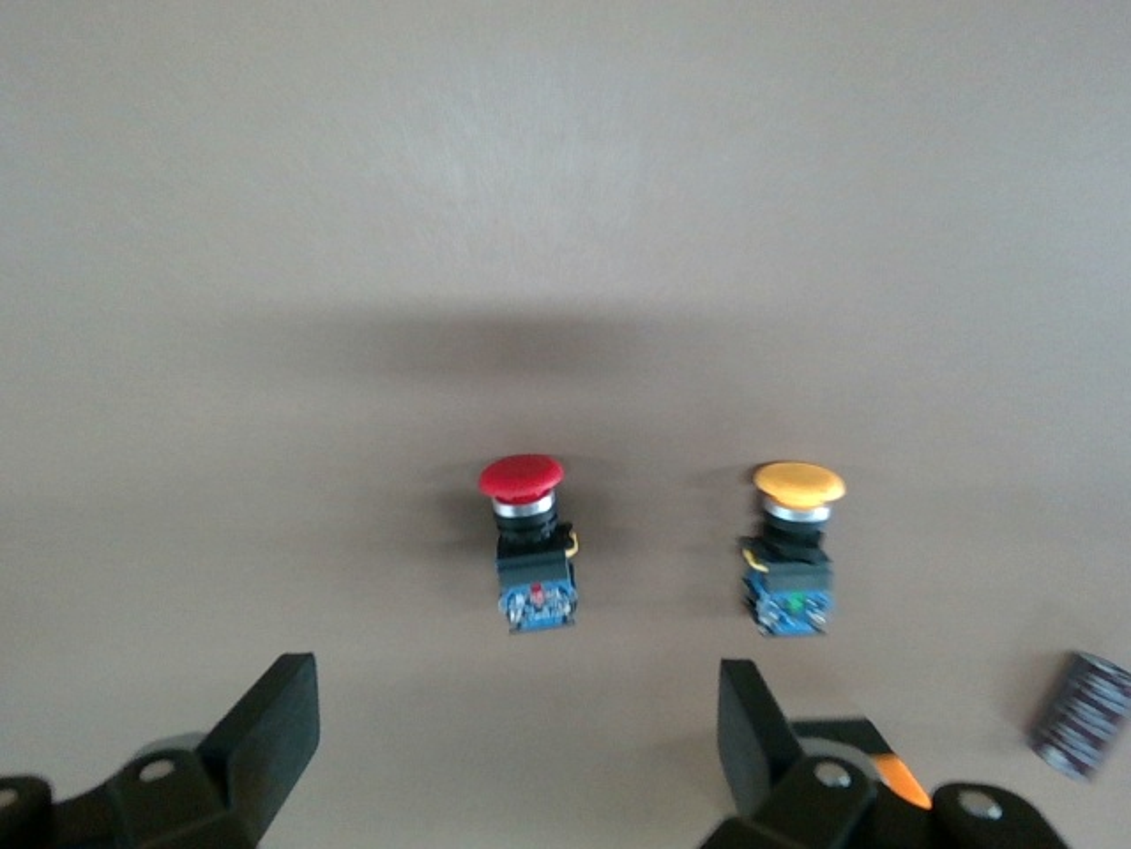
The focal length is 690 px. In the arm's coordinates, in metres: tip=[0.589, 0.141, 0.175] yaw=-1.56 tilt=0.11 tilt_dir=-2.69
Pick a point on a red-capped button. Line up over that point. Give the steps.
Red-capped button: pixel (520, 478)
Spot straight below the gripper: (526, 495)
Offset right in the image ≈ -0.002 m
Offset up in the image ≈ 0.004 m
Image right, in the arm's axes = (cos(yaw), sin(yaw)) = (cos(-1.56), sin(-1.56)) = (0.011, -1.000)
Image up, in the arm's axes = (-sin(yaw), cos(yaw)) = (1.000, 0.011)
Move = offset right × image right + offset up × image up = -0.002 × (0.011, -1.000) + 0.004 × (1.000, 0.011) = (0.004, 0.002) m
Goal = tip + move = (0.589, 0.141) + (0.004, 0.002) = (0.593, 0.143) m
Distance to move = √(0.004² + 0.002²) = 0.004 m
Lined up before the move (within 0.02 m)? 0.004 < 0.02, so yes
